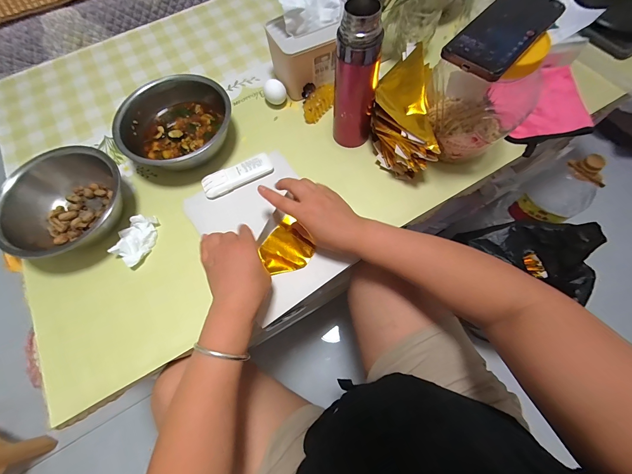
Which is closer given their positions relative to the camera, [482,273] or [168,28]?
[482,273]

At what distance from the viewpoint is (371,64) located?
40.1 centimetres

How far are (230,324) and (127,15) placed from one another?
3.994ft

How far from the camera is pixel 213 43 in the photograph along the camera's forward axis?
2.192 feet

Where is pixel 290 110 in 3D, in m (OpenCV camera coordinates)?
(-0.052, -0.255, 0.574)

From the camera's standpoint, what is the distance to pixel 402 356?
0.42 meters

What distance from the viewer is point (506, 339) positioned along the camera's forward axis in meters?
0.29

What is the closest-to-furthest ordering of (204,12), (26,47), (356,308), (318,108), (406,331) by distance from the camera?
(406,331)
(356,308)
(318,108)
(204,12)
(26,47)

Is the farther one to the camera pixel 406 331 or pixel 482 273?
pixel 406 331

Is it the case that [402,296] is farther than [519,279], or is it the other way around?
[402,296]

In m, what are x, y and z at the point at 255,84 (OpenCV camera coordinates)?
(-0.130, -0.328, 0.613)

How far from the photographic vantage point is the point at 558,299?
0.29 metres

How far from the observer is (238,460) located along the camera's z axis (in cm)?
39.7

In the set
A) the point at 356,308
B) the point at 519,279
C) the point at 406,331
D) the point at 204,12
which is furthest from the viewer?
the point at 204,12

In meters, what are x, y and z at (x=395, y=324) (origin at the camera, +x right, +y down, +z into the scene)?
(0.119, 0.133, 0.429)

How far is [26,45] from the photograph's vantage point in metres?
0.93

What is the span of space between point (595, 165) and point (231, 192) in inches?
33.57

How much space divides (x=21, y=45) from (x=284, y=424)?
1.37 m

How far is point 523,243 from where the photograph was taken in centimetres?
74.6

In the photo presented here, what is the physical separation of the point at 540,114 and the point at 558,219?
419mm

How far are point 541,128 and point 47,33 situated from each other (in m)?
1.42

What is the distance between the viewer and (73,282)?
484 millimetres

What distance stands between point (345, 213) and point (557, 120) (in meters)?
0.42
